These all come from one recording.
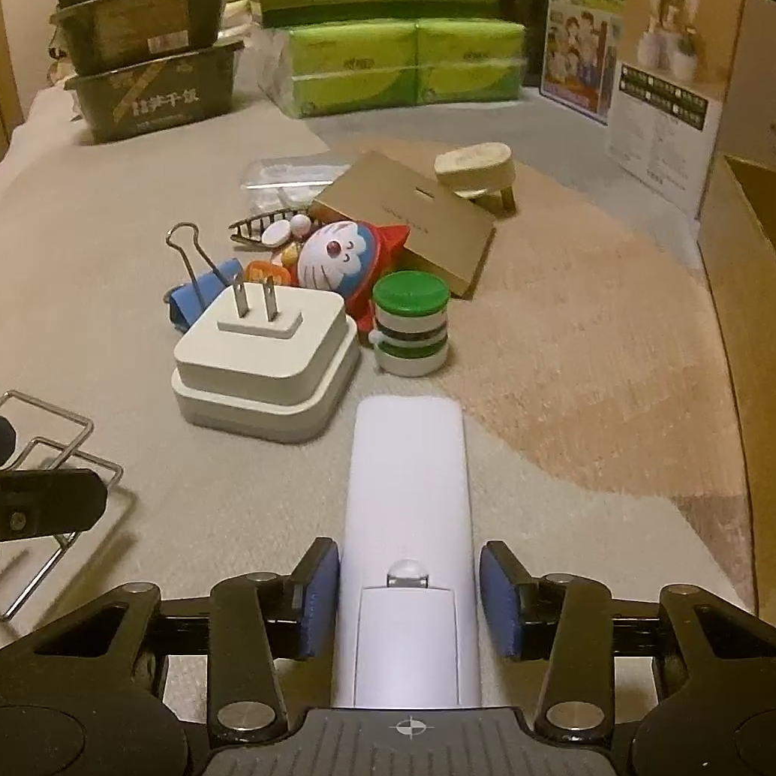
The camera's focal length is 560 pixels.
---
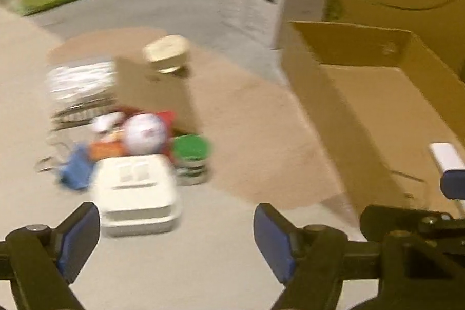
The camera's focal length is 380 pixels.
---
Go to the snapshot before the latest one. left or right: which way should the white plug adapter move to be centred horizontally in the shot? Right
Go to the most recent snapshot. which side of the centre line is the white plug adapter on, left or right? Left
